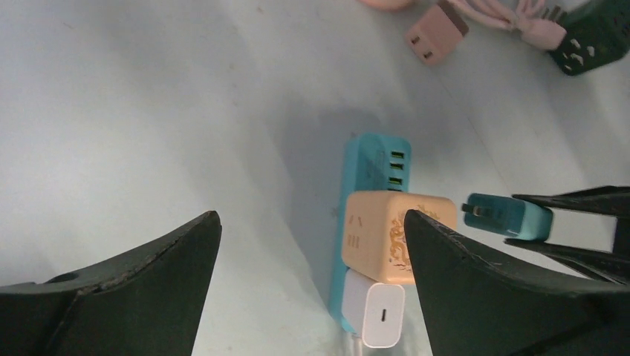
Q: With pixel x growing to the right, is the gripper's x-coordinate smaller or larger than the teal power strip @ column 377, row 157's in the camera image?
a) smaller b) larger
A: a)
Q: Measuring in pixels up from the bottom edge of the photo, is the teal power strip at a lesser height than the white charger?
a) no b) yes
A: a)
